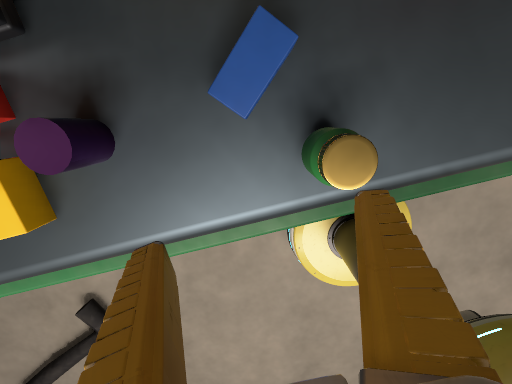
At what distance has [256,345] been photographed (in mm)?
1424

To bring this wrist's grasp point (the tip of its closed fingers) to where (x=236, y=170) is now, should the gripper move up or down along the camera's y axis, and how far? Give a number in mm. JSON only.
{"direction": "up", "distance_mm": 57}

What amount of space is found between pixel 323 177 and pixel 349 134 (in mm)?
47

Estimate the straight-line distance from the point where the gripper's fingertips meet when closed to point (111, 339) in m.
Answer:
0.099

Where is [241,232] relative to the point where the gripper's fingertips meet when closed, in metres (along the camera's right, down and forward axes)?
(-0.029, 0.042, 0.281)

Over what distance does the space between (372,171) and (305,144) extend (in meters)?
0.092

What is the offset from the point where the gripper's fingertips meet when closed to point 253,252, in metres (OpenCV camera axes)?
(-0.016, 0.273, 1.109)

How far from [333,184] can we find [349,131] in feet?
0.201

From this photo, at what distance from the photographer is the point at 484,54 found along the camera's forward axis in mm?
302

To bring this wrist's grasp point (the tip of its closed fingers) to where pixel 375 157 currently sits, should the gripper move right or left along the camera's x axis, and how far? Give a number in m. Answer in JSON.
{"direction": "right", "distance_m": 0.110}

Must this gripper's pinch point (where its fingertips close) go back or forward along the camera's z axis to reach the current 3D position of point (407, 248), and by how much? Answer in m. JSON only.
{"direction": "back", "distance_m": 0.076}

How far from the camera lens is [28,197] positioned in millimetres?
320

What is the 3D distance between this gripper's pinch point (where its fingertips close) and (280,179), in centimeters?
18.3

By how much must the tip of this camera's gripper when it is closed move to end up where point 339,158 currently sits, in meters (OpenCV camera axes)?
(0.076, -0.060, 0.078)

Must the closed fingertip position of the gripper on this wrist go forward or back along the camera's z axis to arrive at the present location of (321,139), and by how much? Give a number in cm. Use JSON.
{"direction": "forward", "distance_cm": 10.2}

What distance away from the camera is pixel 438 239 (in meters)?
1.258

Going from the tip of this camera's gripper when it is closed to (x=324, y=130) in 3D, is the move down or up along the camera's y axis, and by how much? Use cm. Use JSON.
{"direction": "up", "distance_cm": 9.7}

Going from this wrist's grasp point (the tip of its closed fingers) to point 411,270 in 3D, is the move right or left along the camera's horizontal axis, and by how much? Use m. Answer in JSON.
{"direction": "right", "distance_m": 0.044}

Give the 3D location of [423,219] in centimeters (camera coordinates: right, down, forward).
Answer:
(80.6, 13.2, 123.1)

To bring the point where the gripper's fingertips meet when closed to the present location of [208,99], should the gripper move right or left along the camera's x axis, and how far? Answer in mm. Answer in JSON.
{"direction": "left", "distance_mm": 62}
